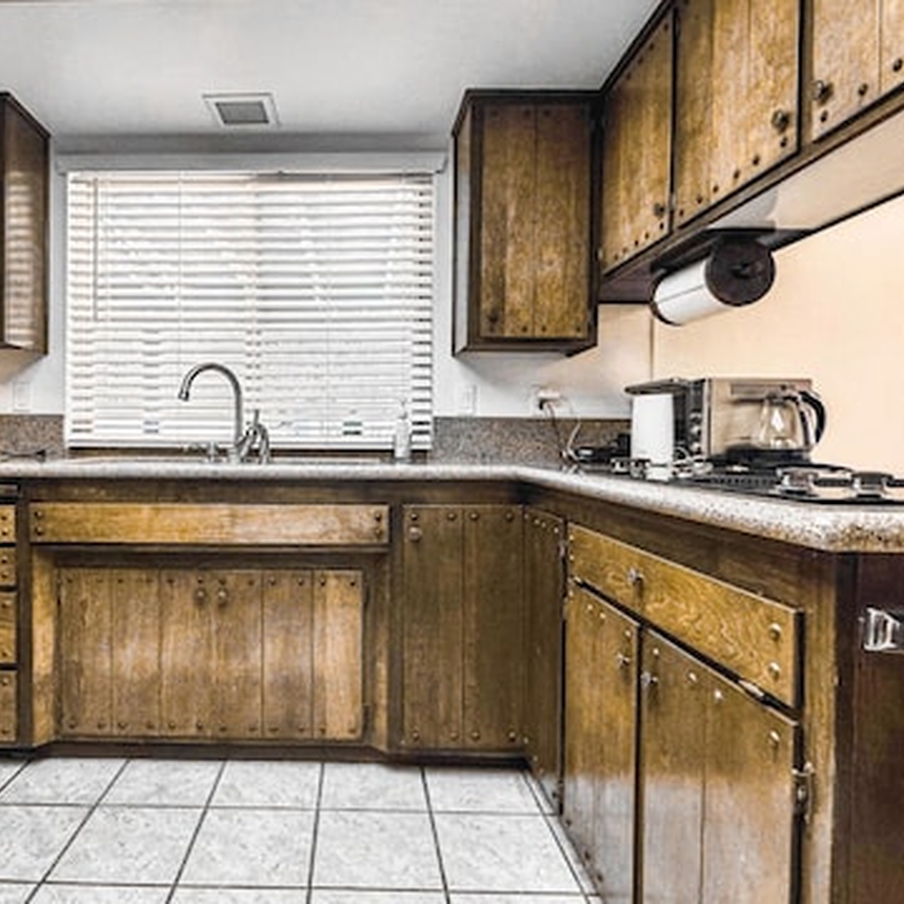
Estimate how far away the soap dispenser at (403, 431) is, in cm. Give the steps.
Edge pixels: (403, 399), (402, 462)
Actual span ≈ 24.3 cm
Span in the image = √((403 - 402)² + (462 - 399)²) = 63 px
Focal length ≈ 800 px
Depth = focal length × actual span / span in the image = 800 × 24.3 / 63 = 308.6 cm
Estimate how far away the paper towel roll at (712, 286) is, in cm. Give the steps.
Edge pixels: (649, 301), (776, 264)
Actual span ≈ 35.6 cm
Span in the image = √((776 - 649)² + (301 - 264)²) = 132 px
Depth = focal length × actual span / span in the image = 800 × 35.6 / 132 = 215.8 cm
